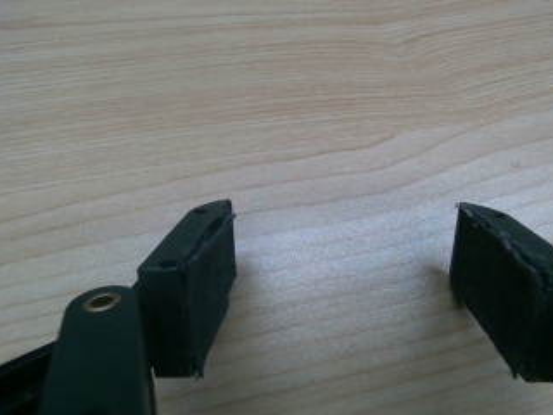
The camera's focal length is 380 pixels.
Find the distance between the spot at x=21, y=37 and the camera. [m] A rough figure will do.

0.17

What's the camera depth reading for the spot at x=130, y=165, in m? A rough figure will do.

0.13

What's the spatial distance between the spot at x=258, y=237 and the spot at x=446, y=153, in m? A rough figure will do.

0.07

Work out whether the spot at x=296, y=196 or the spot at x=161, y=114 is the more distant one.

spot at x=161, y=114

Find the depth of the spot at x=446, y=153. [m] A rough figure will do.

0.13

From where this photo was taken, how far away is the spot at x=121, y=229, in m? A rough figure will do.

0.12

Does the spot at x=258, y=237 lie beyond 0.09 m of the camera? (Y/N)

Y.

